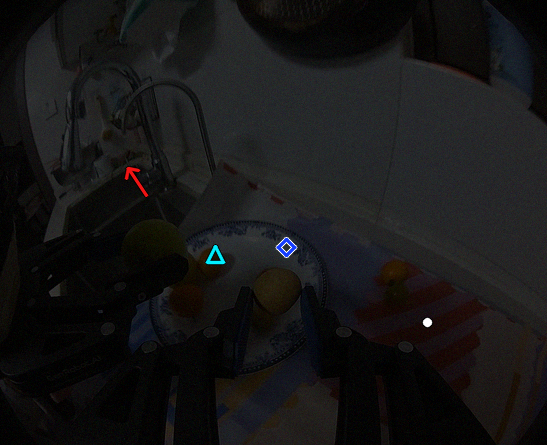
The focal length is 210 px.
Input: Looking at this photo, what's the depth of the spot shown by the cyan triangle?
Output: 26 cm
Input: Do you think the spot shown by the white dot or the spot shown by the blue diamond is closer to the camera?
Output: The spot shown by the white dot
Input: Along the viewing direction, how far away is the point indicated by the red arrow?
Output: 72 cm
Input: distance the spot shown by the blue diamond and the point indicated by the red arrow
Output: 84 cm
